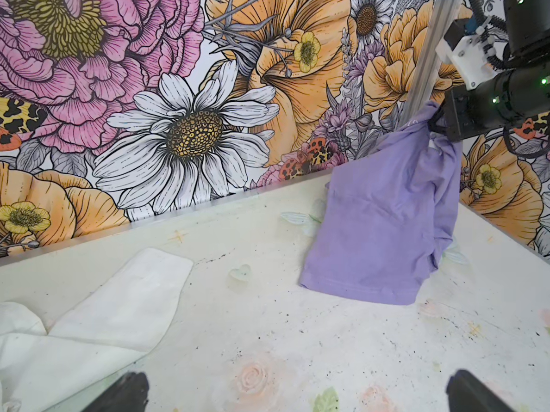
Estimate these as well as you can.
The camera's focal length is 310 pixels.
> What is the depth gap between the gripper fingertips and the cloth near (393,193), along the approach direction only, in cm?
~38.9 cm.
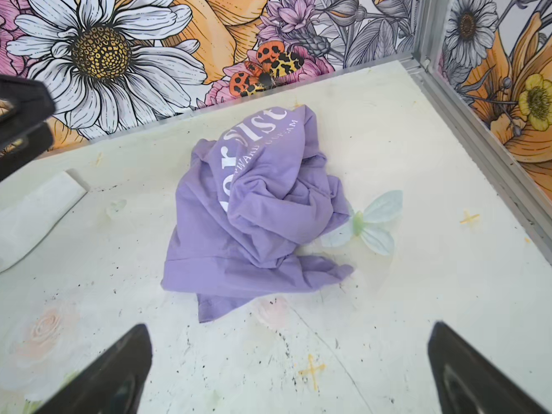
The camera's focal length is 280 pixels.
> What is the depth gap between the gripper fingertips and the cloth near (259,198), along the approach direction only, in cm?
~17.7 cm.
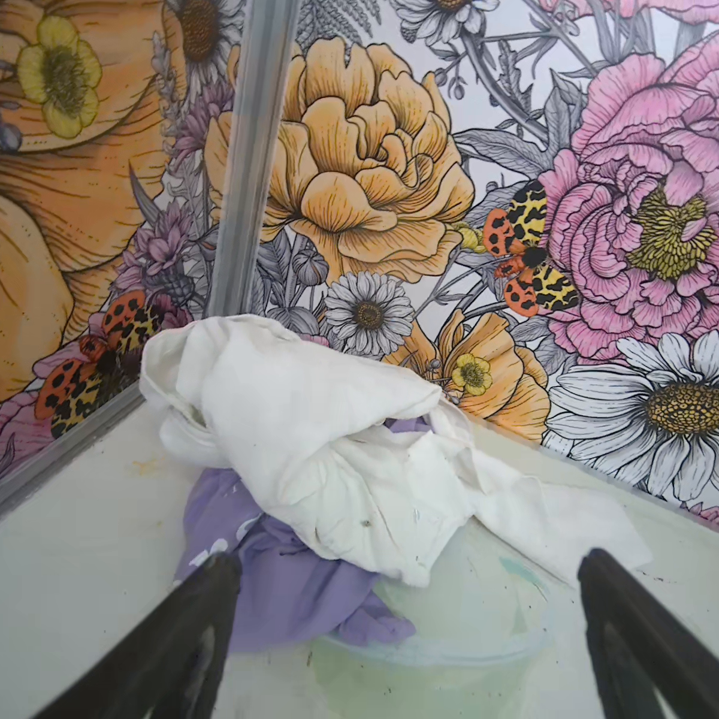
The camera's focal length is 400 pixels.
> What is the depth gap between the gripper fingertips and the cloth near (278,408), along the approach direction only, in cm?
~15.2 cm.
